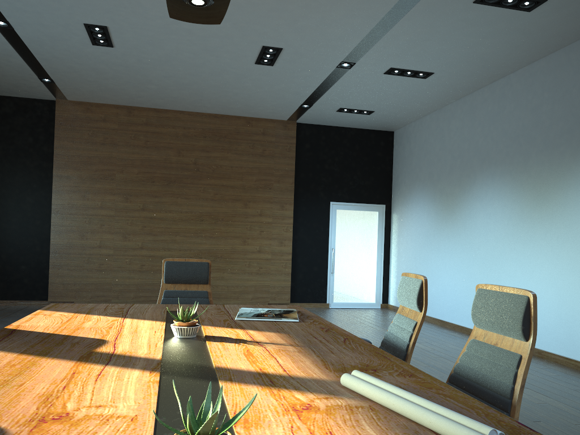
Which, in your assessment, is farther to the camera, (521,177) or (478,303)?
(521,177)

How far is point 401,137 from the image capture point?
10152 mm

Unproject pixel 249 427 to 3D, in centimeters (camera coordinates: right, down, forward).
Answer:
(-10, 48, 129)

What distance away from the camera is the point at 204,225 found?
9.55m

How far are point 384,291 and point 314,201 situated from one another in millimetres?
2393

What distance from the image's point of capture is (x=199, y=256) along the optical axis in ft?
31.3

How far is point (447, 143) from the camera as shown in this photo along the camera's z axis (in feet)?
27.7

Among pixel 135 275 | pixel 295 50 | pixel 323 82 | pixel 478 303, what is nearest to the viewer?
pixel 478 303

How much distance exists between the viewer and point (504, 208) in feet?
22.7

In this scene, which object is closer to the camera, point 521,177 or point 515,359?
point 515,359

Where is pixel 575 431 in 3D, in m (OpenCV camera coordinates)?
(2.05, 1.37, 3.60)

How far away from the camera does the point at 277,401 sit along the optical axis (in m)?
1.51

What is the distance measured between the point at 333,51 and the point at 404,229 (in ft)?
14.8

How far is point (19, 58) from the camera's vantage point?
694 cm

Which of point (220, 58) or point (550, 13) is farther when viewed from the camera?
point (220, 58)

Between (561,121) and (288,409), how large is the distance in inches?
230

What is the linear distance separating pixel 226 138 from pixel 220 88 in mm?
1735

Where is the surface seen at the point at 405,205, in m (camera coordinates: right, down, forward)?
(2.27, -0.69, 9.89)

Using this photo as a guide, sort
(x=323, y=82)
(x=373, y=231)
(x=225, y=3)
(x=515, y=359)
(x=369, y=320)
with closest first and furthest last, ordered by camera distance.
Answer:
(x=515, y=359) < (x=225, y=3) < (x=323, y=82) < (x=369, y=320) < (x=373, y=231)

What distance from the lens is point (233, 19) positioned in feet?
18.1

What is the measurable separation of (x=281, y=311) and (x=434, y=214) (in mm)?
6100

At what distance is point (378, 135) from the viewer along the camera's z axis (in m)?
10.4

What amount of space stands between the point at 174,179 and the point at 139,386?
8.14 metres
